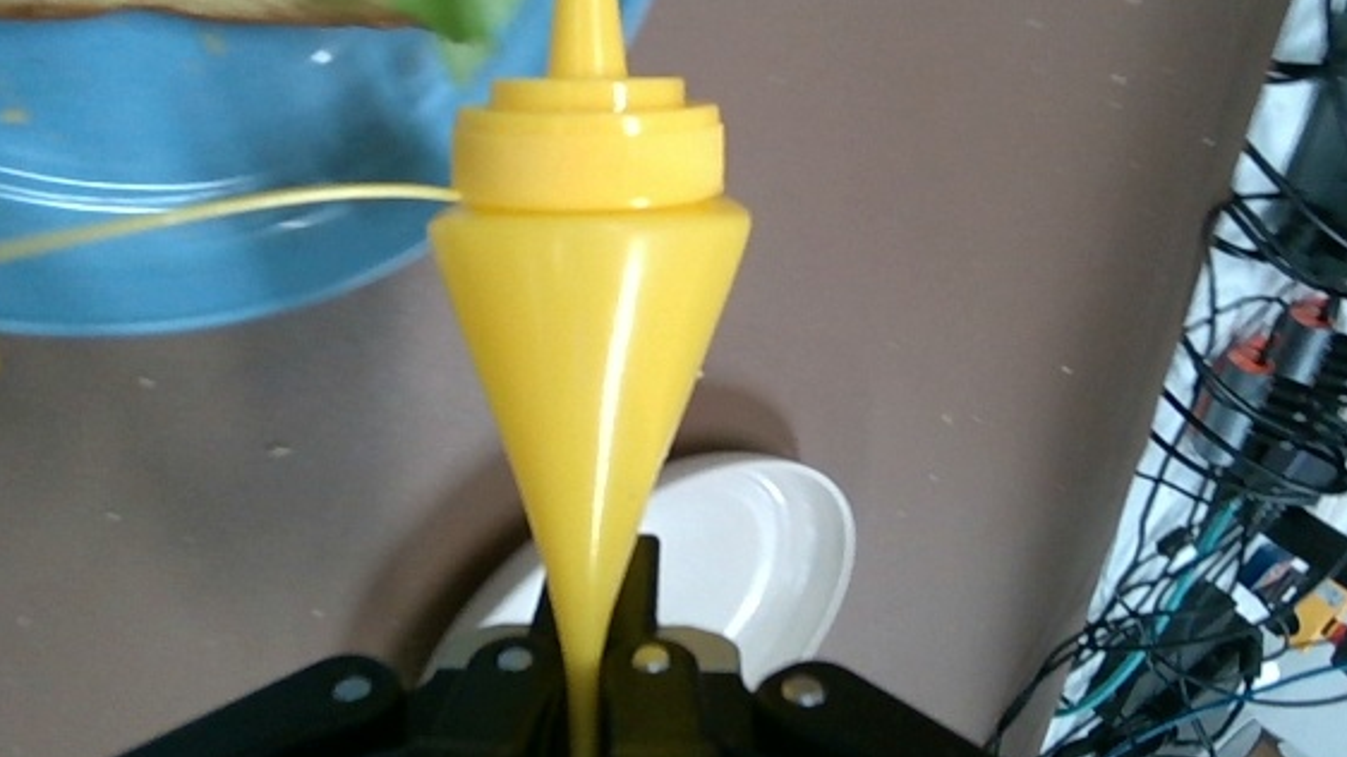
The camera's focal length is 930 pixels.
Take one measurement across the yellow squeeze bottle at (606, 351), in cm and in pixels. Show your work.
Real span ≈ 3.3 cm
Endpoints: (457, 313), (696, 375)
Span in the image = √((696 − 457)² + (375 − 313)²) = 247 px
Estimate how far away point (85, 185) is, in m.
0.184
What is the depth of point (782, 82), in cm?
28.6
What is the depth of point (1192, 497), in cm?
72.1
